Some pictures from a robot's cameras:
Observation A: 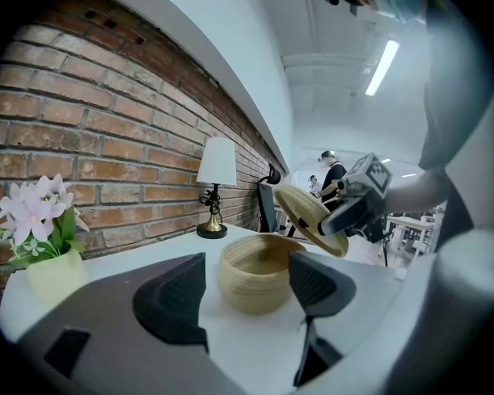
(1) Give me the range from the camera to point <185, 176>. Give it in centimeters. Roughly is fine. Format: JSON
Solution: {"value_cm": 44}
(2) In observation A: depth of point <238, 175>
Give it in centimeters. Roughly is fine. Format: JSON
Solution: {"value_cm": 82}
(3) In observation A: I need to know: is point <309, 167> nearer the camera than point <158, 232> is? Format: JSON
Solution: {"value": false}
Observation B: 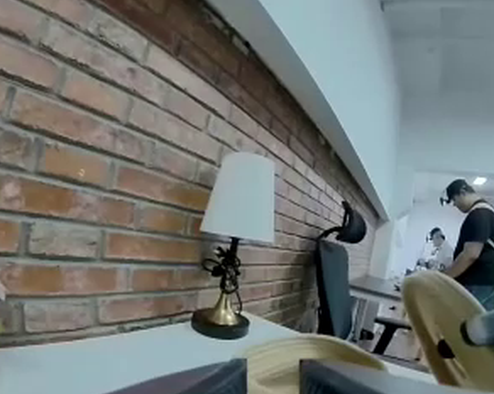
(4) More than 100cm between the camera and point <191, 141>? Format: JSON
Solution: {"value": false}
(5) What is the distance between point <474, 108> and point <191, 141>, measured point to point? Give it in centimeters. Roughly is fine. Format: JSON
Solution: {"value_cm": 346}
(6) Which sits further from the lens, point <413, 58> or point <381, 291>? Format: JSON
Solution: {"value": "point <413, 58>"}
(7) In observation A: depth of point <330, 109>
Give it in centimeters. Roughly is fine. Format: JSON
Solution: {"value_cm": 232}
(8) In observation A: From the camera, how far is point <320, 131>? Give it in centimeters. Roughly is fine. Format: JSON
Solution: {"value_cm": 251}
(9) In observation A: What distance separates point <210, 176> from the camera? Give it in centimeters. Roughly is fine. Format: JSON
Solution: {"value_cm": 41}
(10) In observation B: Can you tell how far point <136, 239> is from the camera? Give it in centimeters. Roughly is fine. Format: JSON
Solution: {"value_cm": 46}
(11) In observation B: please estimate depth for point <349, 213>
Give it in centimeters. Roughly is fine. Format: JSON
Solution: {"value_cm": 104}
